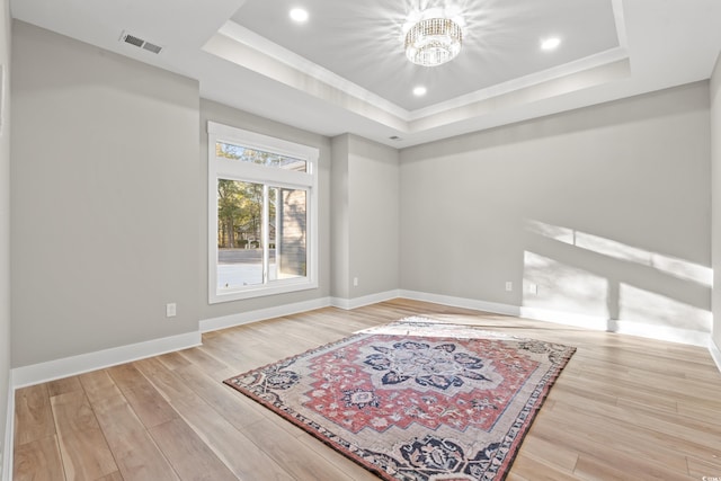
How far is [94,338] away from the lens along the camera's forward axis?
276cm

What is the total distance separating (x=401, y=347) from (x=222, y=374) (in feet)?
5.35

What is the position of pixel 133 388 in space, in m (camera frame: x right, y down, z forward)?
(-1.65, 1.07, 2.43)

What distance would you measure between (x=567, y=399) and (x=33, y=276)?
3950mm

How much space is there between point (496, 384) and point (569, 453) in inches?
30.4

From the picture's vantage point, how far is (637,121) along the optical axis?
12.2 ft

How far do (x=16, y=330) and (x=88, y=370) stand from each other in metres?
0.57

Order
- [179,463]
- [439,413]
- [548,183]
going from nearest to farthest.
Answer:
[179,463]
[439,413]
[548,183]

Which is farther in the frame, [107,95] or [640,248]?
[640,248]

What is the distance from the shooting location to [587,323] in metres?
4.02

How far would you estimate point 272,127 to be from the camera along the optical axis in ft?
14.8

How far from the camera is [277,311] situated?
15.0ft

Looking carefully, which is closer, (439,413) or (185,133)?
(439,413)

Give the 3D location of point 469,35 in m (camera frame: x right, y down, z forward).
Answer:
(1.01, -1.90, 3.10)

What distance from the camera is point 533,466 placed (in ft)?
5.26

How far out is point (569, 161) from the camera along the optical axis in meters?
4.20

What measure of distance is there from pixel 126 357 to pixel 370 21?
11.9 feet

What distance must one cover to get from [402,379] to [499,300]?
279cm

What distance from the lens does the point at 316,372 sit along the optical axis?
8.82 ft

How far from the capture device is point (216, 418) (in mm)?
2033

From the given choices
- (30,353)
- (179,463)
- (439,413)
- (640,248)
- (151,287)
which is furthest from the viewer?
(640,248)

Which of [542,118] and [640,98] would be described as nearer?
[640,98]

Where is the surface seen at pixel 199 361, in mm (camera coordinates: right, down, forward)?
(-1423, 1069, 2961)
